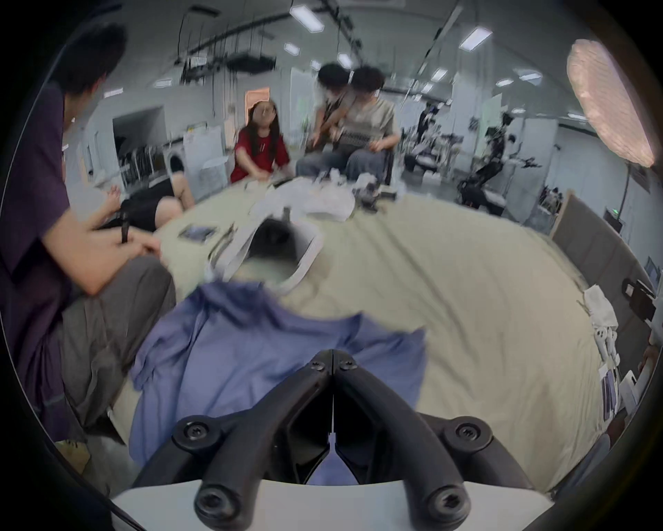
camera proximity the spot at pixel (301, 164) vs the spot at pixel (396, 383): the spot at pixel (396, 383)
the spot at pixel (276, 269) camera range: 0.416 m
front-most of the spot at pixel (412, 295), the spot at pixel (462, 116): the spot at pixel (412, 295)
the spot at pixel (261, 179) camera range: 0.969 m
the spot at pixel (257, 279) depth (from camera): 0.391 m
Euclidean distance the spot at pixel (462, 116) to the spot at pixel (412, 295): 5.973 m
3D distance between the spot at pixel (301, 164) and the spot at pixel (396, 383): 1.204 m
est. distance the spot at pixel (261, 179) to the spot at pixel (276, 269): 0.784 m
